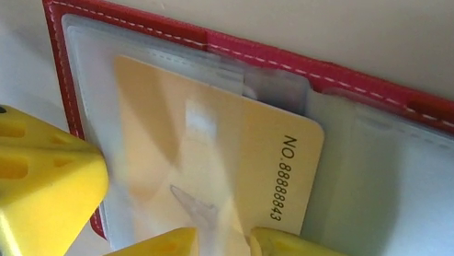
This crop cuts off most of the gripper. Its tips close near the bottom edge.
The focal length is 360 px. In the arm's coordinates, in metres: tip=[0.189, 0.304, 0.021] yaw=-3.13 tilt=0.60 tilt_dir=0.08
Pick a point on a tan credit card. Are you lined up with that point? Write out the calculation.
Tan credit card: pixel (221, 162)
Where the gripper would land if it went straight down: (237, 234)
Error right in the picture ≈ -0.005 m
Error up in the picture ≈ 0.021 m
Picture right, in the arm's axes = (cos(yaw), sin(yaw)) = (cos(-3.13), sin(-3.13)) = (-1.000, -0.012)
Picture up, in the arm's axes = (-sin(yaw), cos(yaw)) = (0.012, -1.000)
Move = error right × picture right + error up × picture up = -0.005 × (-1.000, -0.012) + 0.021 × (0.012, -1.000) = (0.005, -0.021) m
New position = tip + move = (0.189, 0.304) + (0.005, -0.021) = (0.194, 0.283) m
Distance to move = √(0.005² + (-0.021)²) = 0.022 m
Lined up (within 0.02 m)? 0.022 ≥ 0.02, so no
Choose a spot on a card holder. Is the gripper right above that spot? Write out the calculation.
Card holder: pixel (414, 196)
Where the gripper would land if it went straight down: (237, 234)
Error right in the picture ≈ 0.037 m
Error up in the picture ≈ 0.030 m
Picture right, in the arm's axes = (cos(yaw), sin(yaw)) = (cos(-3.13), sin(-3.13)) = (-1.000, -0.012)
Picture up, in the arm's axes = (-sin(yaw), cos(yaw)) = (0.012, -1.000)
Move = error right × picture right + error up × picture up = 0.037 × (-1.000, -0.012) + 0.030 × (0.012, -1.000) = (-0.037, -0.030) m
New position = tip + move = (0.189, 0.304) + (-0.037, -0.030) = (0.152, 0.274) m
Distance to move = √((-0.037)² + (-0.030)²) = 0.048 m
Lined up (within 0.02 m)? 0.048 ≥ 0.02, so no
